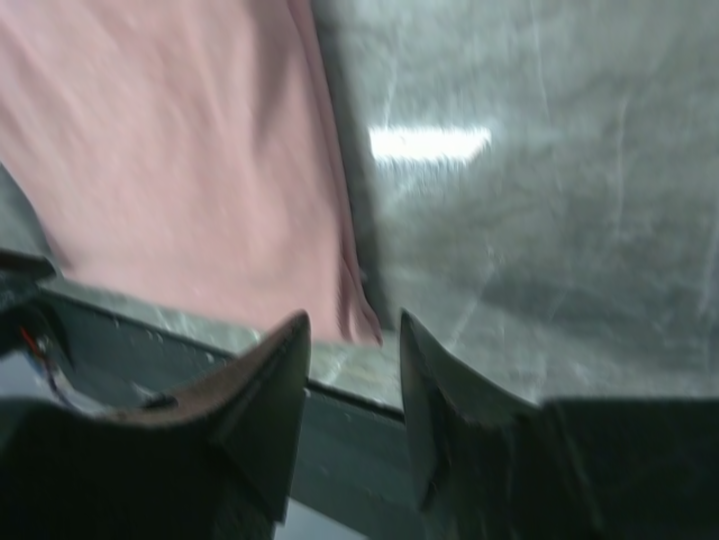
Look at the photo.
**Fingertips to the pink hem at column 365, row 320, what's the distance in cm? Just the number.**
3.1

